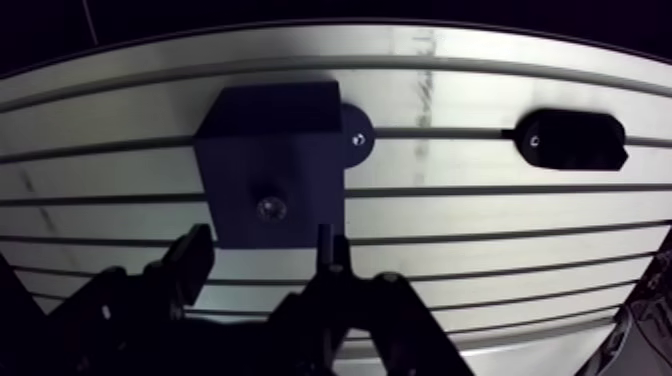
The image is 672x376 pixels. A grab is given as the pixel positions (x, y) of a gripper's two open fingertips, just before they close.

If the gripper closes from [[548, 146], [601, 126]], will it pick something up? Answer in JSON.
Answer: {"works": false, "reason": "too_narrow"}

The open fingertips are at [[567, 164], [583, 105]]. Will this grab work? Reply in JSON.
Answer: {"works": true}

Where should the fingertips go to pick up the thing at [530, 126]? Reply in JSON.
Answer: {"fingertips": [[576, 173], [579, 93]]}

